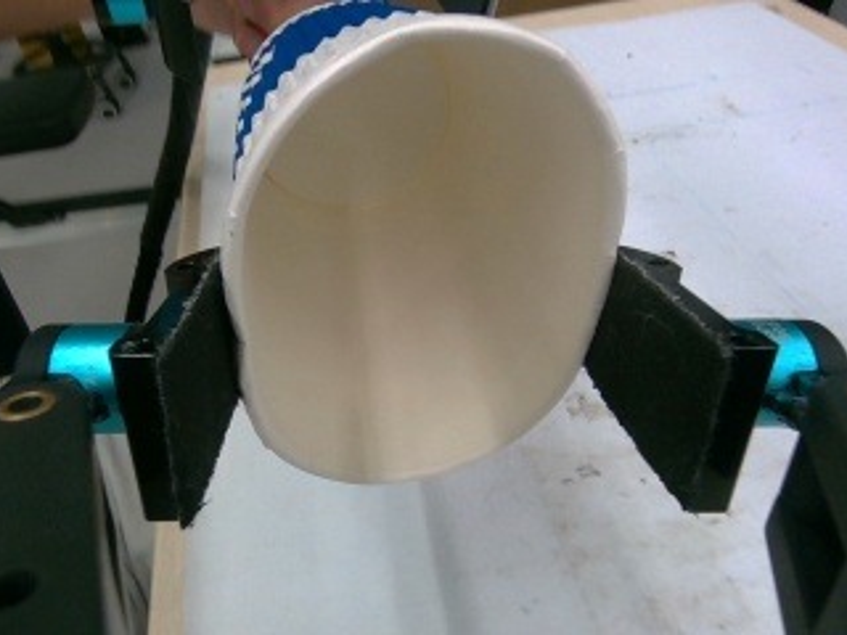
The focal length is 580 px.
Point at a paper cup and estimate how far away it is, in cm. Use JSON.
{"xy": [422, 226], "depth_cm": 15.5}
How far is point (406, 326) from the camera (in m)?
0.139
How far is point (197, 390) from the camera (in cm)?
8.2
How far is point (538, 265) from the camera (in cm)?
11.6
